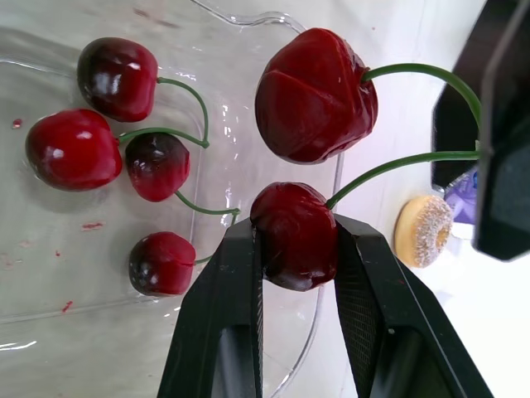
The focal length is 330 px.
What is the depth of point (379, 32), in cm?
28.2
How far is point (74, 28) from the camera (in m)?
0.129
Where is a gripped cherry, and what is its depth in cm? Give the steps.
Location: (162, 257)
Edge pixels: (128, 263), (193, 263)
Span in pixels = 193 - 128 = 65 px
Physical span ≈ 2.9 cm
Depth = focal length * physical span / span in pixels = 330 * 2.9 / 65 = 14.7 cm
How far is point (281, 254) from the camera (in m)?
0.085
